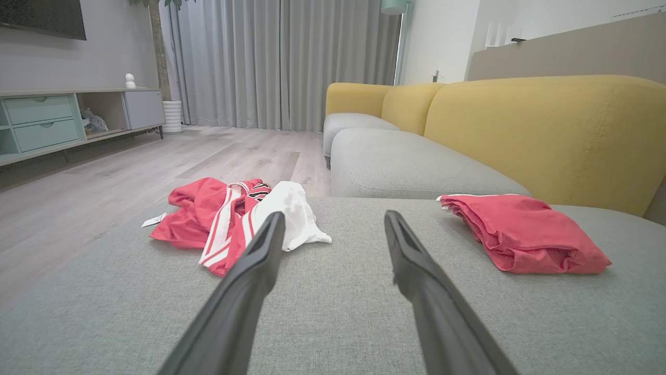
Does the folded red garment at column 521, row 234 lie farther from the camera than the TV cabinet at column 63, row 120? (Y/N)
N
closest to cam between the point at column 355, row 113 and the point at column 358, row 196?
the point at column 358, row 196
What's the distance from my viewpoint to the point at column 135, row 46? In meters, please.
2.56m
